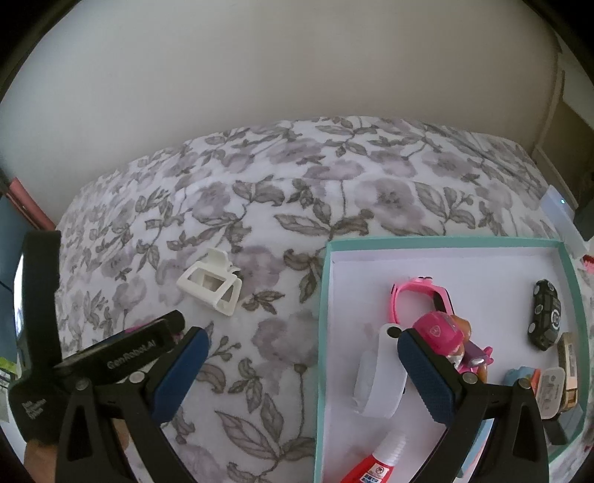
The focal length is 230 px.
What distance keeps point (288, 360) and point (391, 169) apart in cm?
23.9

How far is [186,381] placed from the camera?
0.255 ft

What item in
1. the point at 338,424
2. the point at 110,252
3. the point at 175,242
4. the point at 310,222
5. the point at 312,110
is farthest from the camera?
the point at 312,110

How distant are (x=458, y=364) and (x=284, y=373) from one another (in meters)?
0.124

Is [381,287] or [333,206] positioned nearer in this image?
[381,287]

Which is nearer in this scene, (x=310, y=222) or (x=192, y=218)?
(x=310, y=222)

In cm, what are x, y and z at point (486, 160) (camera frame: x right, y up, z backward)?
(28.5, 15.6, -23.9)

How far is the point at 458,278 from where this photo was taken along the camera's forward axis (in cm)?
16.8

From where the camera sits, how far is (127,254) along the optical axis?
0.256 m

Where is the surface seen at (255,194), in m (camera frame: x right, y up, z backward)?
(-0.054, 0.080, -0.258)

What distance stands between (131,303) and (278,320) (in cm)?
18.7

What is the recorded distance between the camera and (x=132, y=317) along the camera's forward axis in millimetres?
206

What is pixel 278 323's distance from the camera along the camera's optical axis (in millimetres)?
182

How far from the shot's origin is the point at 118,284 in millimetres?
234

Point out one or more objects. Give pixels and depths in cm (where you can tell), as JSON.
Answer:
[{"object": "mint-rimmed white box", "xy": [446, 243], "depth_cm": 16.6}, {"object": "pink watch", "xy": [416, 294], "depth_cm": 16.9}, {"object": "red-and-white glue tube", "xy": [375, 464]}, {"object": "black toy car", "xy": [545, 316]}, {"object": "white strap", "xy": [379, 379], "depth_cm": 10.6}]

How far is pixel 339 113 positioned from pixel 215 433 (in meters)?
0.491

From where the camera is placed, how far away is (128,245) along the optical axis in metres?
0.266

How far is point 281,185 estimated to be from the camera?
0.836 ft
